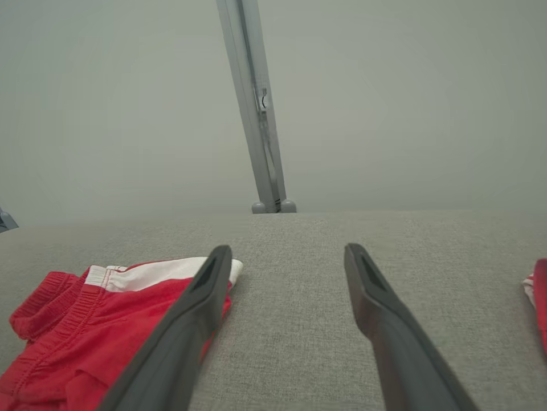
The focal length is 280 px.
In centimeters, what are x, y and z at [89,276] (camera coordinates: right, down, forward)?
(-15.8, 6.1, 24.3)

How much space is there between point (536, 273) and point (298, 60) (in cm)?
51.7

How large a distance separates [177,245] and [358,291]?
1.084 ft

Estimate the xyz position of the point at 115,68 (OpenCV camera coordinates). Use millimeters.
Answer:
(-349, -304, 655)

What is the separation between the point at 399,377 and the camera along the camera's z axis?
0.058m

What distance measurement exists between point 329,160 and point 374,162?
0.098 m

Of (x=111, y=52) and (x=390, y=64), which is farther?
(x=111, y=52)

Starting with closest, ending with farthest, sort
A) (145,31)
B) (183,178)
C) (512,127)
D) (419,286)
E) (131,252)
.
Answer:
(419,286) → (131,252) → (512,127) → (145,31) → (183,178)

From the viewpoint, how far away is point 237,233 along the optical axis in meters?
0.385

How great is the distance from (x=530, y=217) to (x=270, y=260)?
32.7 cm

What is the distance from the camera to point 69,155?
0.814 meters

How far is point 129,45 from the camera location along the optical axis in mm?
624

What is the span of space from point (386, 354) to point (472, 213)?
0.372 meters

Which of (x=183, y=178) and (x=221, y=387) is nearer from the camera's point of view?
(x=221, y=387)

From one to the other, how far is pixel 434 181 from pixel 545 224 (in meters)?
0.305

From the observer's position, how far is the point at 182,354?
63 mm

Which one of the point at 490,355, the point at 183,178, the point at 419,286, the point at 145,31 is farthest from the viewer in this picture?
the point at 183,178

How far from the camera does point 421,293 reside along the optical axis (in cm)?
23.7

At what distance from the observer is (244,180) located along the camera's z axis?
722 millimetres

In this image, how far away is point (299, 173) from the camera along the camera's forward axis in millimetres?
687

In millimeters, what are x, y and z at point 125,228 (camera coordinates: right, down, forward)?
(-239, 37, 464)

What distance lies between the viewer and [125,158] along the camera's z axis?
774 millimetres

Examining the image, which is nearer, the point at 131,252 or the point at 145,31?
the point at 131,252
